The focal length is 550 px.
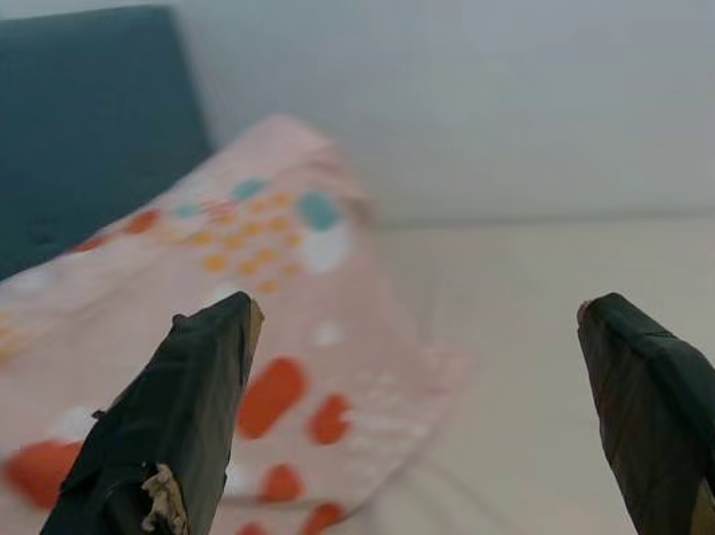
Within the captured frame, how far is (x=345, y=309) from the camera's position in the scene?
0.519 metres

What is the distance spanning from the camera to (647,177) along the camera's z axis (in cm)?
87.6

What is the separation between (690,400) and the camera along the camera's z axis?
0.071 metres

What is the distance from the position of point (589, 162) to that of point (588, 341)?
0.867 meters

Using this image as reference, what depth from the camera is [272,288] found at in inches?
18.23

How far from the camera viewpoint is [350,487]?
1.703 feet

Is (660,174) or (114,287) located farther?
(660,174)

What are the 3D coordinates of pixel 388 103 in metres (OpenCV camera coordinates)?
(0.050, -0.266, 0.894)

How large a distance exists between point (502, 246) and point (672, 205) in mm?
288

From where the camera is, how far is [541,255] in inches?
33.35

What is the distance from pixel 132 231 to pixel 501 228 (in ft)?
2.174

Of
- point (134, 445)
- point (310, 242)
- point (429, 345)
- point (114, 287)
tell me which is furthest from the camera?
point (429, 345)

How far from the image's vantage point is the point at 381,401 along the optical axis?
0.550 metres

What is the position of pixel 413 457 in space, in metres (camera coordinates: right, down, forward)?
(0.059, 0.198, 0.578)

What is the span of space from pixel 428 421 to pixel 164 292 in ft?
1.108

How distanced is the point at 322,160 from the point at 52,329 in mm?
291

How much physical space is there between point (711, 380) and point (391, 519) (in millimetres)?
501

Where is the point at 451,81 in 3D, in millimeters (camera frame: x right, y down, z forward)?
(147, -292, 857)

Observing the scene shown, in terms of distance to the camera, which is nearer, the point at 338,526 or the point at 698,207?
the point at 338,526

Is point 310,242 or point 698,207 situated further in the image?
point 698,207

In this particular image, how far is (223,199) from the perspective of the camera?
46.4 centimetres

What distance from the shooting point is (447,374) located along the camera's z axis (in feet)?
2.236

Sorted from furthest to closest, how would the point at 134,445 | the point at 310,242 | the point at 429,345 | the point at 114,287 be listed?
1. the point at 429,345
2. the point at 310,242
3. the point at 114,287
4. the point at 134,445
